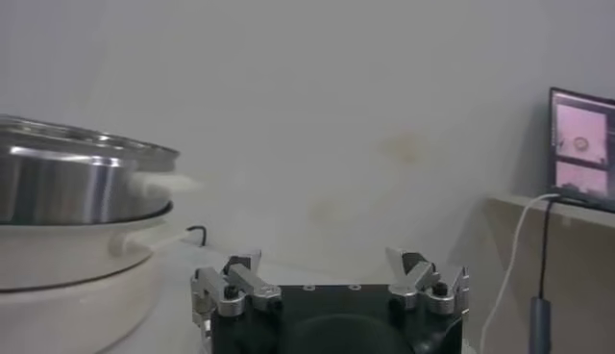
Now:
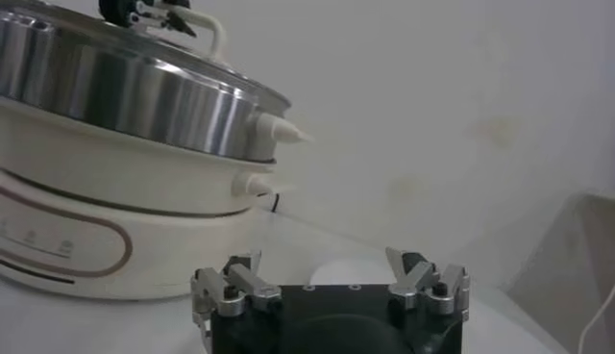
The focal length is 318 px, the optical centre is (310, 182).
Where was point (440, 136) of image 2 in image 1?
[354, 157]
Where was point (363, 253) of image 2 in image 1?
[291, 278]
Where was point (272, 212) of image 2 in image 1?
[201, 246]
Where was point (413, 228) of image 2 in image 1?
[340, 246]
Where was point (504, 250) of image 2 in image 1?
[425, 257]
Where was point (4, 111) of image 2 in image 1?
out of view
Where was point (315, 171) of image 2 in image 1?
[240, 201]
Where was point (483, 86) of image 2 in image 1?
[387, 107]
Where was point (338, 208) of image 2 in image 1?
[267, 235]
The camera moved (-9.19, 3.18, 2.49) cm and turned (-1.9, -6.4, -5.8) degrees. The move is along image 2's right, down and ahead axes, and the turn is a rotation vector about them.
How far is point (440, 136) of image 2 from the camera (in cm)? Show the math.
Match in image 1: (354, 157)
Lens distortion: small
With the camera's turn undone = (354, 157) rotated by (1.9, 6.4, 5.8) degrees = (394, 152)
Parallax in x = 394 - 440 = -46 px
Pixels from centre = 394 - 310 = 84 px
Depth = (focal length · move right - pixels from centre · move ahead) / parallax = (318 · (-9.19) - 84 · 2.49) / (-46) = (-2922.42 - 209.16) / (-46) = -3131.58 / (-46) = 68.1 cm
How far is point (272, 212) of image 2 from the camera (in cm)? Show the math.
Match in image 1: (201, 246)
Lens distortion: small
With the camera's turn undone = (201, 246) rotated by (1.9, 6.4, 5.8) degrees = (235, 224)
Parallax in x = 235 - 272 = -37 px
Pixels from centre = 235 - 310 = -75 px
Depth = (focal length · move right - pixels from centre · move ahead) / parallax = (318 · (-9.19) - (-75) · 2.49) / (-37) = (-2922.42 - (-186.75)) / (-37) = -2735.67 / (-37) = 73.9 cm
